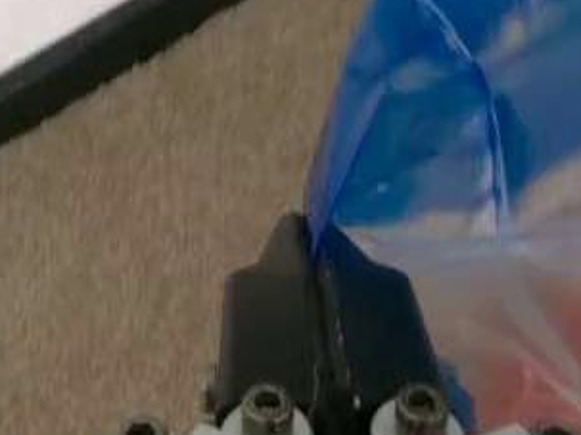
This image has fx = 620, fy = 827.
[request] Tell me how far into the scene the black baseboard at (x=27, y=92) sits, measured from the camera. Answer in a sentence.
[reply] It's 401 millimetres away.
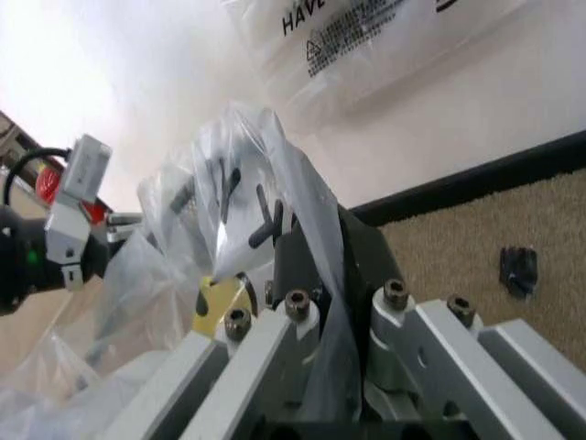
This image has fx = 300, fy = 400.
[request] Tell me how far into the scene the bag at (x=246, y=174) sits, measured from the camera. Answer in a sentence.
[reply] It's 144 millimetres away.
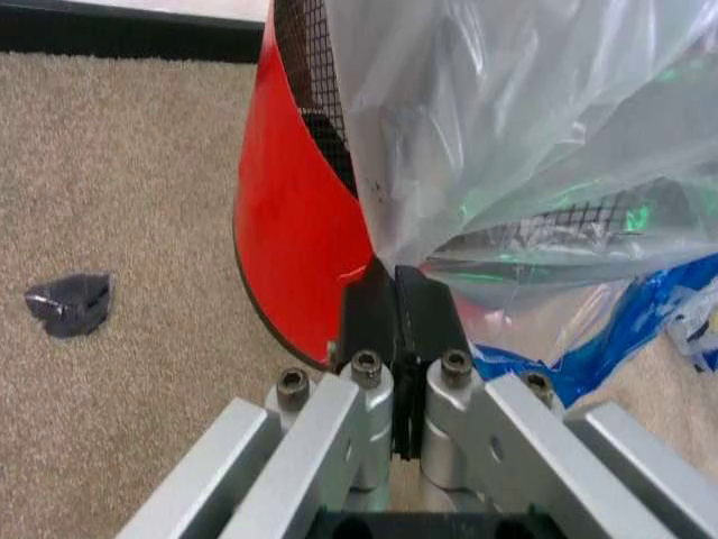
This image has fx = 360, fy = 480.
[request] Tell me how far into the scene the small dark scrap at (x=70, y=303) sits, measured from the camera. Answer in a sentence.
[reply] It's 336 millimetres away.
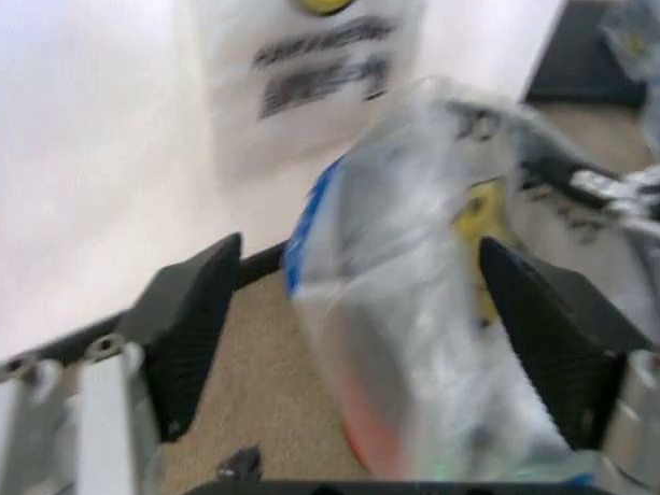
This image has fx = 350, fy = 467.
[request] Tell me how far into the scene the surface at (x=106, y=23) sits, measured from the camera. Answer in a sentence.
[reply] It's 330 millimetres away.
